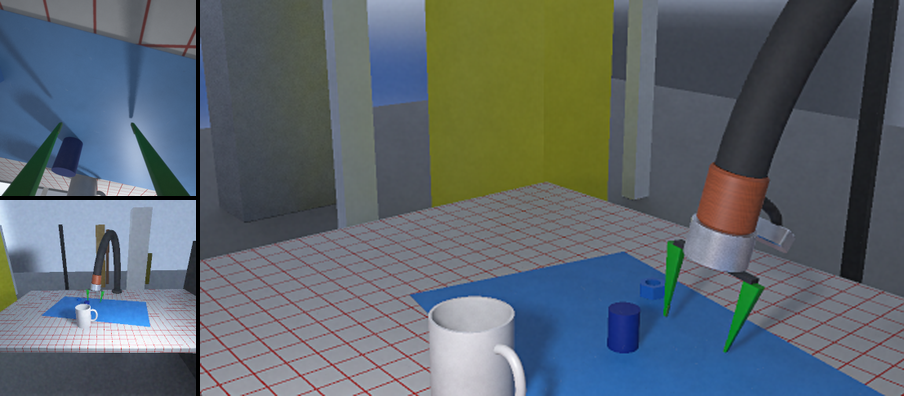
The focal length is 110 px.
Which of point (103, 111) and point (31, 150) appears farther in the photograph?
point (31, 150)

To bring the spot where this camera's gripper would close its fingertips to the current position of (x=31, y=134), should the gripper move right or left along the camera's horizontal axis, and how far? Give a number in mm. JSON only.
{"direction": "left", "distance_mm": 120}

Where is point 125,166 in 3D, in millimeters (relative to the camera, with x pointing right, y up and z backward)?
(57, -145, -228)

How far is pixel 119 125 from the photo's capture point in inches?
5.85

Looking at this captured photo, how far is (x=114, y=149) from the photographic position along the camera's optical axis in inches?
7.49

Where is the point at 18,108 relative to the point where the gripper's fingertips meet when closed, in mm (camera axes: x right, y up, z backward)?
(-112, 17, -16)

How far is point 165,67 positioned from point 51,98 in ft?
0.410

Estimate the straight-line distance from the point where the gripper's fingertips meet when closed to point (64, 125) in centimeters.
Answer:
5.7

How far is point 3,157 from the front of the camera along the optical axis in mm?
288

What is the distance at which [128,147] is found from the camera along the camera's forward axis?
181 mm

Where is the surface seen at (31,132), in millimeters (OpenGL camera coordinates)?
(-116, -61, -190)

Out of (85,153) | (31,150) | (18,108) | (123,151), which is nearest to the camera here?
(18,108)

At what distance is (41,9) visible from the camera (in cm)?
8.1

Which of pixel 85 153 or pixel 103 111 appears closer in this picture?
pixel 103 111

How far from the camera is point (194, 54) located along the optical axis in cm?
8.6

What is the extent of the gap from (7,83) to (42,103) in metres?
0.044

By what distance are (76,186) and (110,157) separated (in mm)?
161

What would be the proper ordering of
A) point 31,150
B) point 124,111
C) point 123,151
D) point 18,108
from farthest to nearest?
point 31,150 > point 123,151 > point 18,108 > point 124,111

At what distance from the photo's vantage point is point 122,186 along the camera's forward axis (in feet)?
1.039

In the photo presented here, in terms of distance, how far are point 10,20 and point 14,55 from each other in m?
0.030

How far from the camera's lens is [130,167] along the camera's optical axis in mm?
227

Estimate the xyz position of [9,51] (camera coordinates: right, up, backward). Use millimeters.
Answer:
(-84, 44, -102)

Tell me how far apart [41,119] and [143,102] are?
5.70 inches

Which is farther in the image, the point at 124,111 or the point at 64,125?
the point at 64,125

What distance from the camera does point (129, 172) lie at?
0.247 m

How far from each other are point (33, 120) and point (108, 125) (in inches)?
4.56
